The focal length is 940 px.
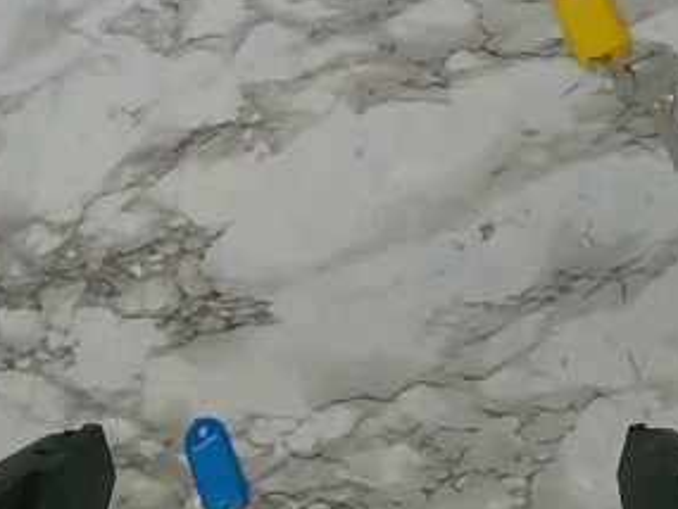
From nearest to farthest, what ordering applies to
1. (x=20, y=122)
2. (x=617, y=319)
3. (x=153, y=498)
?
(x=617, y=319), (x=153, y=498), (x=20, y=122)

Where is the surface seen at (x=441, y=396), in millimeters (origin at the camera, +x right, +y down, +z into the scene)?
(40, 56, 363)

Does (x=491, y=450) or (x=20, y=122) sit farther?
(x=20, y=122)

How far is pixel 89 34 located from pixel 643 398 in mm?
369

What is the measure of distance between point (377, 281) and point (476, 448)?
0.085 metres

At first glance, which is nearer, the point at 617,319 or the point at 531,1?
the point at 617,319

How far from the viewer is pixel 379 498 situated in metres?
0.364

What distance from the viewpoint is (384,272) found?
392 millimetres

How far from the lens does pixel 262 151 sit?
447 millimetres

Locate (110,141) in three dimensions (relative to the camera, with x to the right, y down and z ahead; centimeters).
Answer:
(-11.9, -5.8, 50.4)

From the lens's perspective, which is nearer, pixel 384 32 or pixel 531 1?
pixel 531 1

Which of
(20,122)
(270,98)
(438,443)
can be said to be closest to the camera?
(438,443)

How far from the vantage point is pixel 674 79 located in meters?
0.350

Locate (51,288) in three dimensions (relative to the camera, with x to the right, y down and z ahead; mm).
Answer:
(-149, 19, 495)

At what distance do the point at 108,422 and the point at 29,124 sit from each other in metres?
0.189

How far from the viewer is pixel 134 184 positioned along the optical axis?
485mm

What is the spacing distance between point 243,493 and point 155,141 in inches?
7.49

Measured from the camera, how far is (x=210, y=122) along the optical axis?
0.469 m

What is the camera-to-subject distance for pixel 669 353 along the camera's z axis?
322 millimetres

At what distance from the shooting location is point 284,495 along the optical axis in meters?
0.386

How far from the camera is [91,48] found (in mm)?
532

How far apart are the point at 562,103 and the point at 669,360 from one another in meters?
0.113

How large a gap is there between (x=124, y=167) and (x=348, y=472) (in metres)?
0.210
